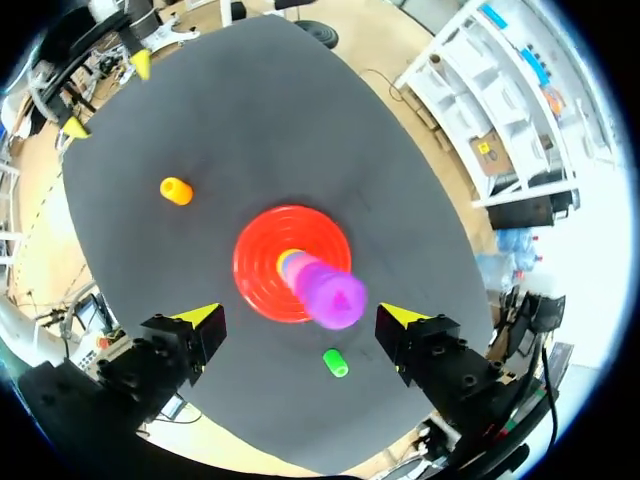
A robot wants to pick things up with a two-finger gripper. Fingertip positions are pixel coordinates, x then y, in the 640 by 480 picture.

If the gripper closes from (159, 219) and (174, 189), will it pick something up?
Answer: No

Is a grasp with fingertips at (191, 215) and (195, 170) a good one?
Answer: No

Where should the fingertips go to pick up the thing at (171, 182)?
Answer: [[171, 207], [187, 177]]

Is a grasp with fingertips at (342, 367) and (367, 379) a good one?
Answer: No

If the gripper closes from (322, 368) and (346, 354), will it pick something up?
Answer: Yes

